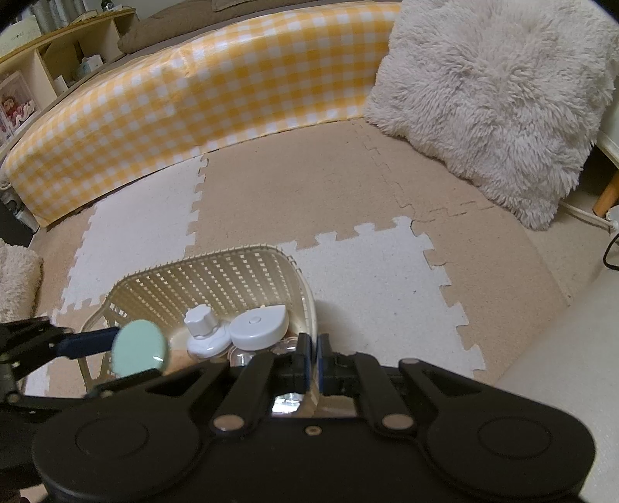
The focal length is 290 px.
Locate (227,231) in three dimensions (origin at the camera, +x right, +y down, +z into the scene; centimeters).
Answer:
(-11.8, -5.0, 37.1)

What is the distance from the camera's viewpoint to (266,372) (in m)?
0.081

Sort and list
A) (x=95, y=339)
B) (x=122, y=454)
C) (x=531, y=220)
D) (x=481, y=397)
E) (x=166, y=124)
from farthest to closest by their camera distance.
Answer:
(x=166, y=124), (x=531, y=220), (x=95, y=339), (x=481, y=397), (x=122, y=454)

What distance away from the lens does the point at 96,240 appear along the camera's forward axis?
1.403ft

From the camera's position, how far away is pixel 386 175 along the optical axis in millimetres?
387

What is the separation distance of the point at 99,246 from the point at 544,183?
2.277 feet

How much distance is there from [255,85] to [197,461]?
507 mm

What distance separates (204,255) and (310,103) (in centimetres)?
39.5

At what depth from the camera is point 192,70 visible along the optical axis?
0.348 meters

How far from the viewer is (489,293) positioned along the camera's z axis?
266 mm

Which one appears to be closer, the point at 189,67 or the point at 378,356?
the point at 378,356

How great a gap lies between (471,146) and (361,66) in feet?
0.829

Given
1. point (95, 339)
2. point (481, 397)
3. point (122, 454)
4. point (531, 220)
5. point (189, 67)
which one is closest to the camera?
point (122, 454)

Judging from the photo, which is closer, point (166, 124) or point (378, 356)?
point (378, 356)

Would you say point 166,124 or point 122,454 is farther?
point 166,124

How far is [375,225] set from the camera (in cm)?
33.7

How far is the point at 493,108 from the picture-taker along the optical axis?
0.823 ft

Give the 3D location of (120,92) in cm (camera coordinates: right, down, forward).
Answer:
(-33.4, -30.1, 33.8)

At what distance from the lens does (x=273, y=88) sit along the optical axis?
421 mm

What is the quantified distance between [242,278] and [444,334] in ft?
0.640

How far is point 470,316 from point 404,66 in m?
0.353

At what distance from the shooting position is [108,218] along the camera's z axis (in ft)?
1.504

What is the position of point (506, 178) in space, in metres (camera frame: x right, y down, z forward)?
(0.236, -0.112, 0.287)
